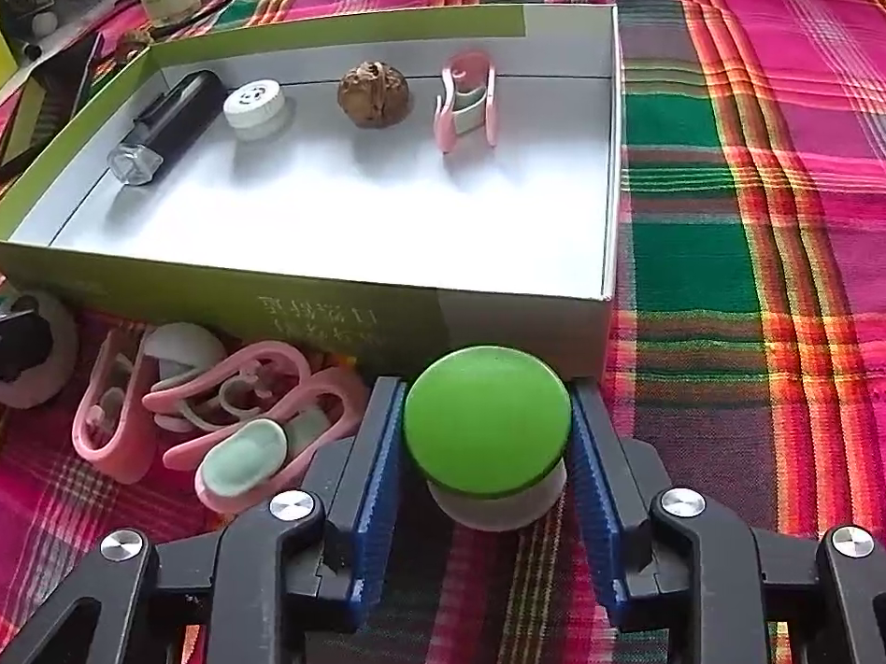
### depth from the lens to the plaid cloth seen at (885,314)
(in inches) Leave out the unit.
5.6

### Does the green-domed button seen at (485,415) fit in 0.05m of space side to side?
Yes.

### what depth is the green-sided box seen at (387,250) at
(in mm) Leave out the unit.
184

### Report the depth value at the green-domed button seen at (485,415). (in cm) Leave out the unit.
10.9

